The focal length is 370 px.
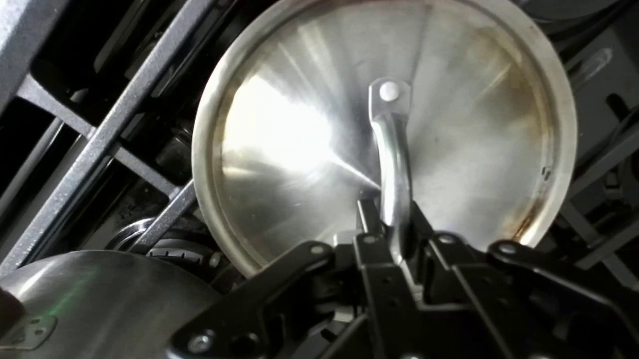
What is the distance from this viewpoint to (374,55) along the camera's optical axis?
6.49 inches

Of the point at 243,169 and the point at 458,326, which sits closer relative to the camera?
the point at 458,326

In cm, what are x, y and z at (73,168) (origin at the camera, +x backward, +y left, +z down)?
(-19.7, 13.4, -0.7)

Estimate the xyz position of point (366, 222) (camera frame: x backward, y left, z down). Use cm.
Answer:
(-14.6, -1.8, 1.7)

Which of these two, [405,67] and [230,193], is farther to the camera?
[230,193]

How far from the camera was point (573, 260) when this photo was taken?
0.225 meters

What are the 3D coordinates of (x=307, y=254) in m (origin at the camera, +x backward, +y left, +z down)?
(-0.118, 0.004, 0.023)

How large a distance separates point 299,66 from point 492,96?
0.297ft

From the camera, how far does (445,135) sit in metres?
0.173

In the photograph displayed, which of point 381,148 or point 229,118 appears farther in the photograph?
point 229,118

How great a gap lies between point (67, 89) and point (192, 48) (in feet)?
0.245

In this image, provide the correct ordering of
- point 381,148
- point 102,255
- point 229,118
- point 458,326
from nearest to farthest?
1. point 458,326
2. point 381,148
3. point 229,118
4. point 102,255

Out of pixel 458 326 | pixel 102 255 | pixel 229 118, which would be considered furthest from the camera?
pixel 102 255

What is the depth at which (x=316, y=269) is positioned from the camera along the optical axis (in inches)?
4.42

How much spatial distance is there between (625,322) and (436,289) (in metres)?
0.048

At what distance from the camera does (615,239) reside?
216 millimetres

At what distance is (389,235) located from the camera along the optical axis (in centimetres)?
14.9

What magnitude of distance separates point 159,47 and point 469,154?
15.6cm

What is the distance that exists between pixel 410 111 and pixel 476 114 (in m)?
0.031

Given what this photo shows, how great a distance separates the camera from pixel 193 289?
7.77 inches

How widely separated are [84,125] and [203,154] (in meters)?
0.069

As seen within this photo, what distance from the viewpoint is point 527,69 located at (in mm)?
165

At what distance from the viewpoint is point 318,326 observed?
12.1cm
